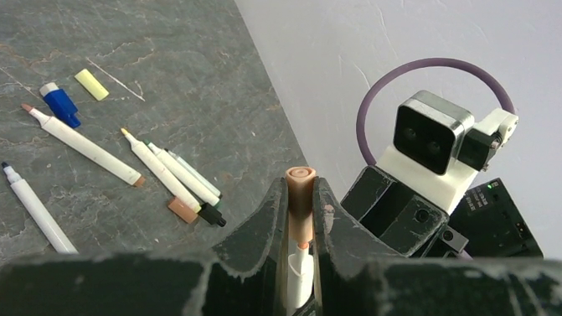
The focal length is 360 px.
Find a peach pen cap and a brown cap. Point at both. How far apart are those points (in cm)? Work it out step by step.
Peach pen cap: pixel (301, 180), depth ≈ 13.6 cm
Brown cap: pixel (183, 209), depth ≈ 36.4 cm
Difference across the image ≈ 13.4 cm
Depth difference = 36.4 - 13.6 = 22.8 cm
Distance = √(difference across the image² + depth difference²) = √(13.4² + 22.8²) = 26.4 cm
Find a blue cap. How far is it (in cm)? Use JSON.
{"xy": [59, 104], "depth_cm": 29.7}
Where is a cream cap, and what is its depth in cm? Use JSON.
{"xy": [90, 84], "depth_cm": 33.7}
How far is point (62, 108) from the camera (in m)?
0.298
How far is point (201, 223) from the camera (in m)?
0.391
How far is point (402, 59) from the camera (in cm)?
65.9
